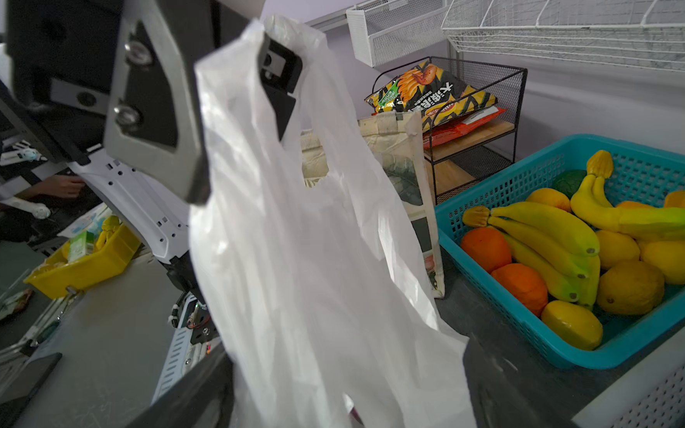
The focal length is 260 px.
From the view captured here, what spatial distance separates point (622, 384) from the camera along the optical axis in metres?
0.210

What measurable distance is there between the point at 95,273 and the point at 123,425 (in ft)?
1.569

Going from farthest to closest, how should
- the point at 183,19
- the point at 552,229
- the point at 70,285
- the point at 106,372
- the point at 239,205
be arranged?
the point at 70,285, the point at 106,372, the point at 552,229, the point at 183,19, the point at 239,205

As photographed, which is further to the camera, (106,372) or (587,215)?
(106,372)

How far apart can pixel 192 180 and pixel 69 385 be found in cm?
76.0

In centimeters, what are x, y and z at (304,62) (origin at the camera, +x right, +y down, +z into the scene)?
(-2.1, -7.9, 14.2)

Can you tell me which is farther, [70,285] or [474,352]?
[70,285]

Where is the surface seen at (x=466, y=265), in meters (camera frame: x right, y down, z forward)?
(0.160, 0.062, 0.334)

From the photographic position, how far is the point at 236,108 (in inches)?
2.41

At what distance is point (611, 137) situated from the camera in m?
0.430

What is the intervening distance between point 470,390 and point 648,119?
0.543 meters

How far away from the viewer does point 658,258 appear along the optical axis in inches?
12.61

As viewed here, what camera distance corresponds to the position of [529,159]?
449 mm

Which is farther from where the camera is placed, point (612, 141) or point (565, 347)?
point (612, 141)

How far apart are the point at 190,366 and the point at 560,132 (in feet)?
2.724

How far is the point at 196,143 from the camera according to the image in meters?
0.062

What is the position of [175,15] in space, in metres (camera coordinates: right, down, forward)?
(-0.051, -0.057, 0.079)

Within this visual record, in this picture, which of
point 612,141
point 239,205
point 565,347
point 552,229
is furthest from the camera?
point 612,141

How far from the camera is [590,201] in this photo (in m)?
0.388

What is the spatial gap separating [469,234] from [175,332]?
0.603 metres

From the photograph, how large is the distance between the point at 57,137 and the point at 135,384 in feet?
1.350

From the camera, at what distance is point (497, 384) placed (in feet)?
0.246

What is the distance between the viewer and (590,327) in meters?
0.291
